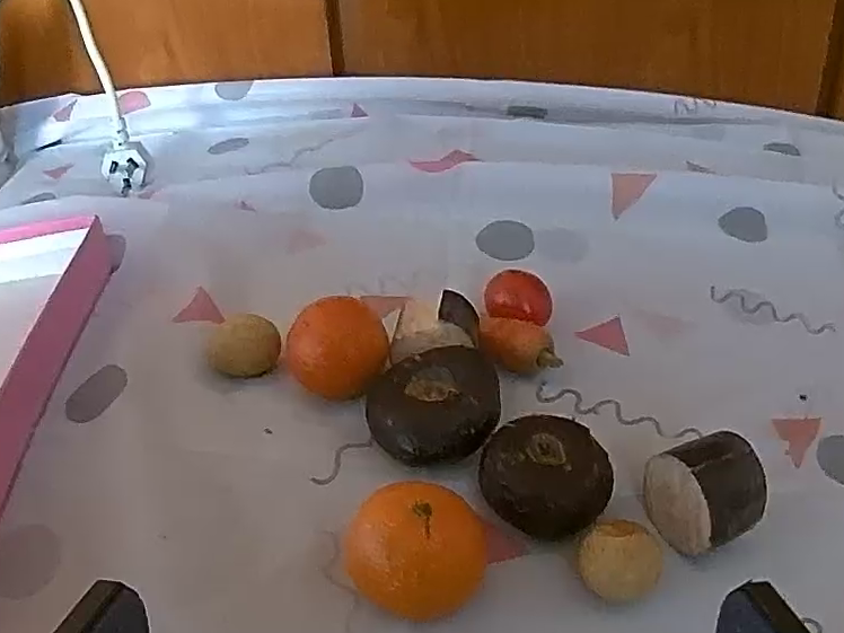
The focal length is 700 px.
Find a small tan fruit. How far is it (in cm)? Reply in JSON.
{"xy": [617, 556], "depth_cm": 19.2}
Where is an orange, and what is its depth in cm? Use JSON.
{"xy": [418, 551], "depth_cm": 18.4}
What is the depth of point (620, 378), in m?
0.282
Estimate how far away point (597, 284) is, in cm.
33.3
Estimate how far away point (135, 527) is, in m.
0.220
